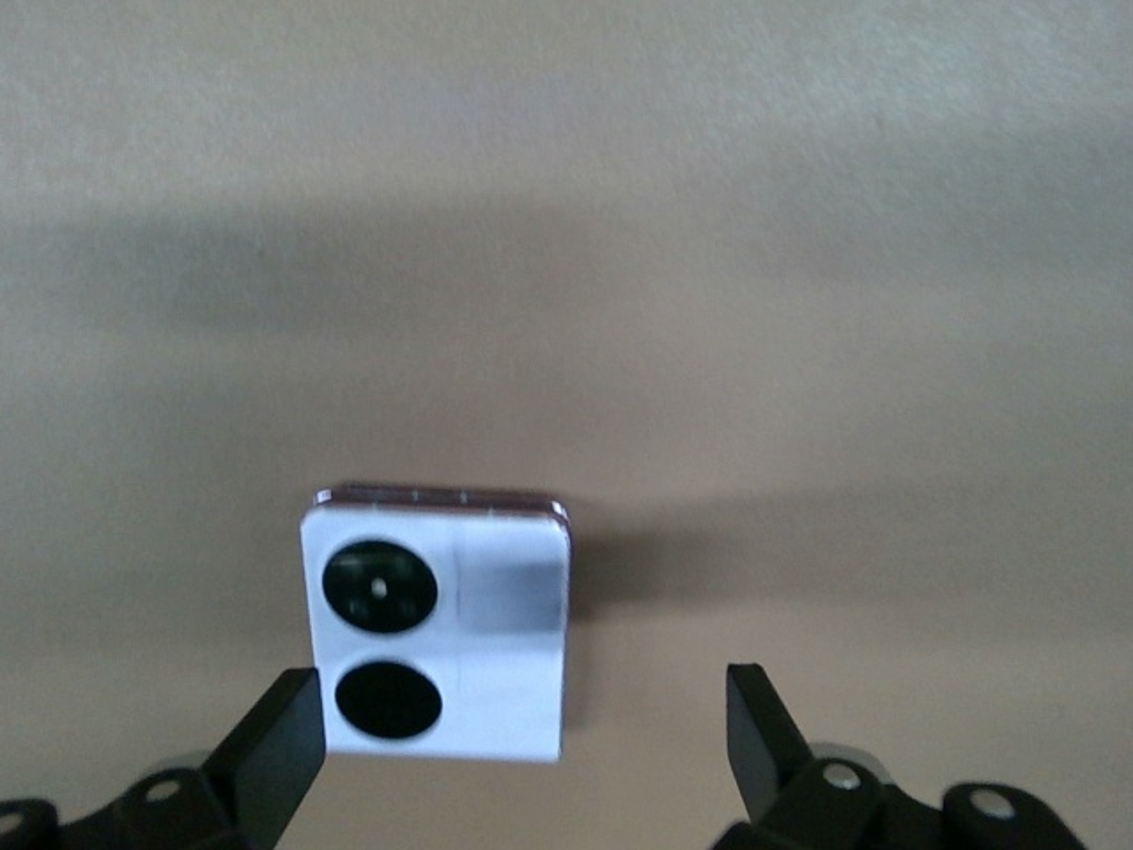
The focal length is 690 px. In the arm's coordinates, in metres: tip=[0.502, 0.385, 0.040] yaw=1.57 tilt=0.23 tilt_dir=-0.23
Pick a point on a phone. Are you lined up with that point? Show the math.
Phone: at (441, 629)
Where the gripper would land: (534, 617)
Gap right in the picture ≈ -0.025 m
Gap up in the picture ≈ -0.004 m
Picture right, in the arm's axes = (cos(yaw), sin(yaw)) = (cos(1.57), sin(1.57)) = (0.001, 1.000)
Picture up, in the arm's axes = (-sin(yaw), cos(yaw)) = (-1.000, 0.001)
Move = gap right × picture right + gap up × picture up = -0.025 × (0.001, 1.000) + (-0.004) × (-1.000, 0.001) = (0.004, -0.025) m
Goal = tip + move = (0.502, 0.385) + (0.004, -0.025) = (0.506, 0.360) m
Distance to move = √(0.004² + (-0.025)²) = 0.025 m
Lined up (within 0.02 m)? 0.025 ≥ 0.02, so no
